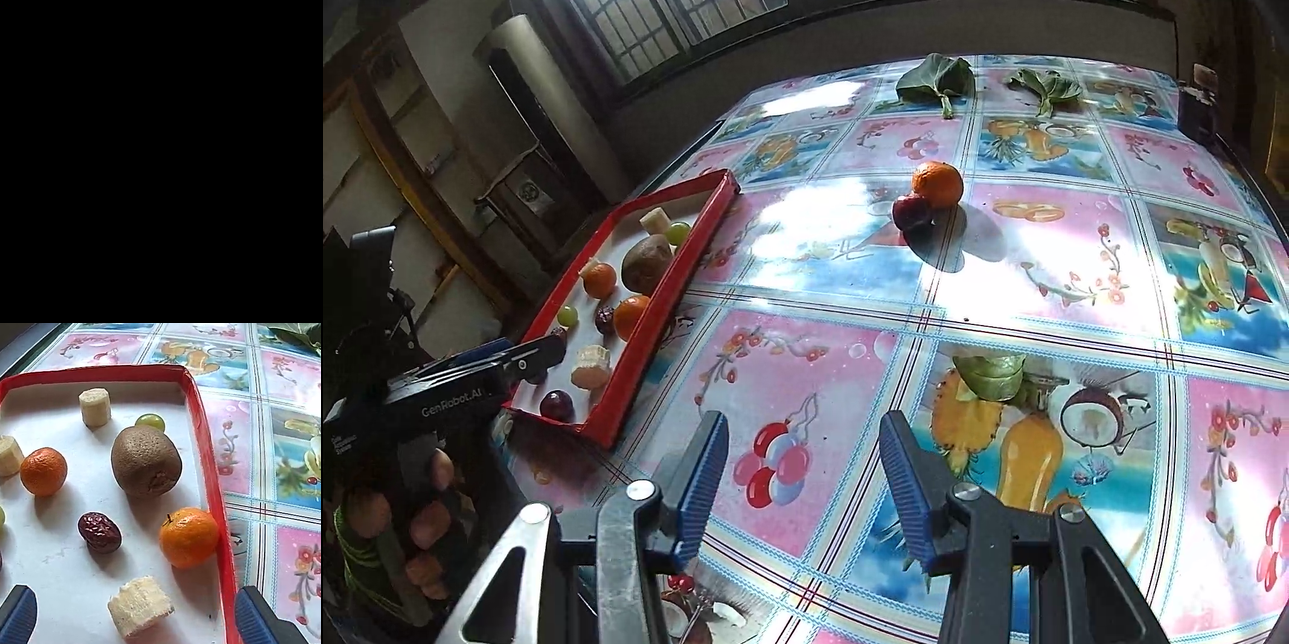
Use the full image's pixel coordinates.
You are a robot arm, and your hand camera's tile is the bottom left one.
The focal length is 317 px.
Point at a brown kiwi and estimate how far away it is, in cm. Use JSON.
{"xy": [145, 461], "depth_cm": 20.3}
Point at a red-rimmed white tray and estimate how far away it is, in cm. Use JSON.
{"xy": [213, 488], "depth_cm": 20.8}
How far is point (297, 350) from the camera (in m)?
0.394
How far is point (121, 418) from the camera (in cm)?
29.1
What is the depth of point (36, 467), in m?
0.216
